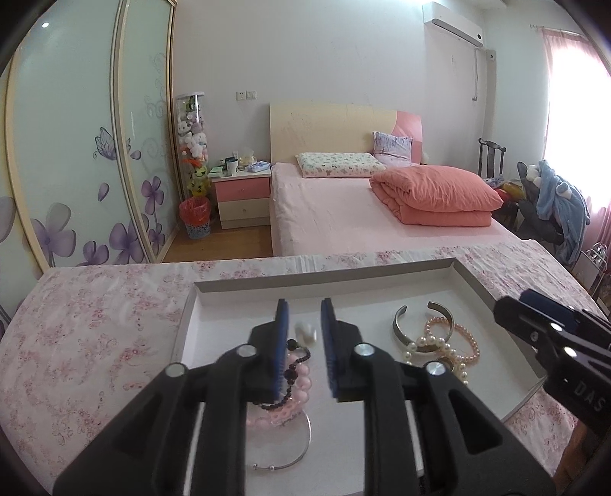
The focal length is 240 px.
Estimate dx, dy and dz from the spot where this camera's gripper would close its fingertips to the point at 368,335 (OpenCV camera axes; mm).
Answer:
(62, 49, 79)

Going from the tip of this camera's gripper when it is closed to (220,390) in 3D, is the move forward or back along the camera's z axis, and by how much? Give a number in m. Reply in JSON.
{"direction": "back", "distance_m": 0.077}

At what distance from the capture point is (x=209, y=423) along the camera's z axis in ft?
0.14

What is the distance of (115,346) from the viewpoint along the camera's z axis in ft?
0.58

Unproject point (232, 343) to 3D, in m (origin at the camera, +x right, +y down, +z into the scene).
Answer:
(-0.068, 0.088, 0.200)

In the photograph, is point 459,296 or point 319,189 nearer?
point 459,296

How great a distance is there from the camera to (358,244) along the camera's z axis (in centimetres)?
93.3

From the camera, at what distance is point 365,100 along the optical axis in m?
1.80

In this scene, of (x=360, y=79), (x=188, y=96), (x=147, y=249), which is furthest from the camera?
(x=360, y=79)

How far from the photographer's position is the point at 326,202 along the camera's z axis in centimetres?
126.9

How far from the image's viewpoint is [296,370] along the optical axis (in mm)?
167

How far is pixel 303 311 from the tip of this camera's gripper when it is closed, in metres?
0.11

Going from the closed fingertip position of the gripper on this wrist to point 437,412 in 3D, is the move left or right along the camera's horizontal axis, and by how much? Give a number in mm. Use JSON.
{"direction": "right", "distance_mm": 35}

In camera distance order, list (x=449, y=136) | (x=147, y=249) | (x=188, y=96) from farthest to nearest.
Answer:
(x=449, y=136), (x=188, y=96), (x=147, y=249)

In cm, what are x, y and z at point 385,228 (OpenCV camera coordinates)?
(37.4, -9.4, 104.6)

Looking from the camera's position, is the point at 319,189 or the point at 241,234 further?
the point at 241,234

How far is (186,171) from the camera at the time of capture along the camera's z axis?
1.78m

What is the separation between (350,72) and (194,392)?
2.31 meters

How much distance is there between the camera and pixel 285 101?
67.43 inches

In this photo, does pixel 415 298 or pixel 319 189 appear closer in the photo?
pixel 415 298

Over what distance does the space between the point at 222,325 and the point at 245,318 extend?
0.03 metres

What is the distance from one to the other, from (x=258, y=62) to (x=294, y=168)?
103.3 centimetres

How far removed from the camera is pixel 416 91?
1.77 meters

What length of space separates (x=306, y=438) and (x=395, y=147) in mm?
2181

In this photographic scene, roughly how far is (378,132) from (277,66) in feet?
3.54

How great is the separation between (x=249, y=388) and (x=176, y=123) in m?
2.13

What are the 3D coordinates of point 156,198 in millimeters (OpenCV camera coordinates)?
(-1097, -370, 1460)
